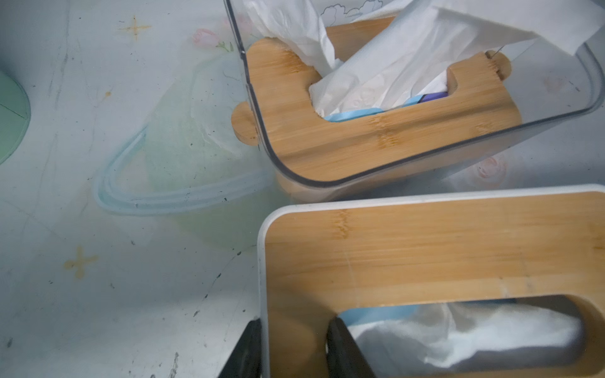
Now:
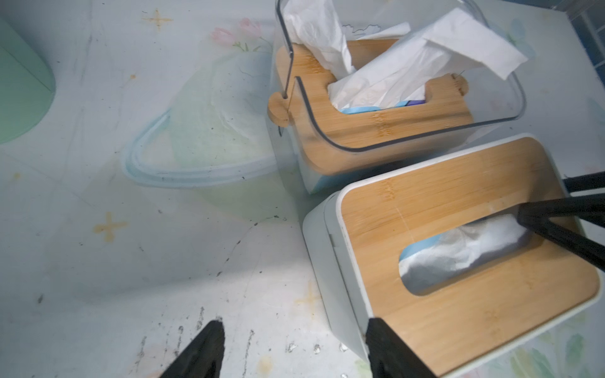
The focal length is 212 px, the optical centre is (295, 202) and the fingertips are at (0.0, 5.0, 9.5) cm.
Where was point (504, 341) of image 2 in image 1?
out of view
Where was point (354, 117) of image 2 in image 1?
[346, 125]
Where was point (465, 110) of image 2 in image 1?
[507, 99]
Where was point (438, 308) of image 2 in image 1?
out of view
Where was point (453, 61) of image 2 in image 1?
[485, 36]
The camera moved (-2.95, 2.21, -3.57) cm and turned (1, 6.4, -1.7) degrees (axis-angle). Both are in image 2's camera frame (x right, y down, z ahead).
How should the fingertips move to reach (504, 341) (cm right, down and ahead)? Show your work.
Same point in image 1: out of view, so can't triangulate
Depth ~ 13.9 cm
Right of the camera ~ 13.8 cm
Down from the camera ~ 8.6 cm
From the fingertips = (right, down, depth) - fingertips = (13.8, 8.6, 13.9) - (0.0, 5.0, 9.5) = (13.8, 3.6, 4.4) cm
Would closing now pinch that exact spot? no
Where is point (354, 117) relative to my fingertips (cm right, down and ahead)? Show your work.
Same point in image 1: (346, 125)
Lens distortion: small
Without the rotation = (346, 125) rotated by (-1, -6.4, 1.7) degrees = (323, 132)
Shift in x = 323 - 354 = -31 px
Pixels from centre = 323 - 295 = 28 px
Depth = (focal length * move right - pixels from centre * move ahead) / shift = (212 * (-2.95) - 28 * (-3.57)) / (-31) = (-625.4 - (-99.96)) / (-31) = -525.44 / (-31) = 16.9 cm
Right of the camera ~ 4.7 cm
Down from the camera ~ -6.3 cm
From the fingertips = (right, down, depth) - fingertips = (4.7, -6.3, 16.9) - (0.0, 5.0, 9.5) = (4.7, -11.3, 7.4) cm
Would closing now pinch that exact spot? no
